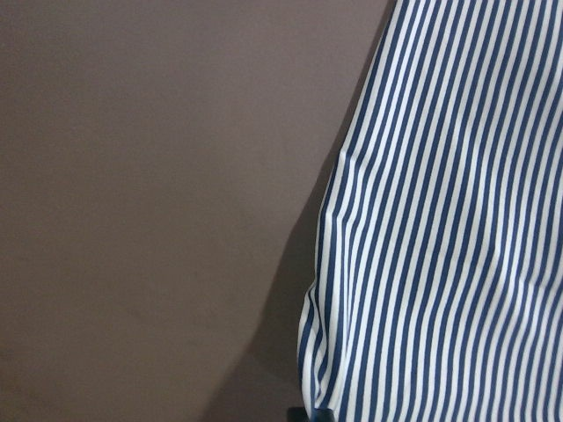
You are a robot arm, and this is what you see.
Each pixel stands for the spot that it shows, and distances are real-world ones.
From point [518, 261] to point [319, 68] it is 158 millimeters.
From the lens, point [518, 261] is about 235 millimeters away.
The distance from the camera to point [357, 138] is 221 millimeters.
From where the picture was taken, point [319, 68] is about 221 millimeters away.
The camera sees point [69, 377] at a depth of 209 millimeters.
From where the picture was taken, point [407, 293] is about 224 millimeters away.
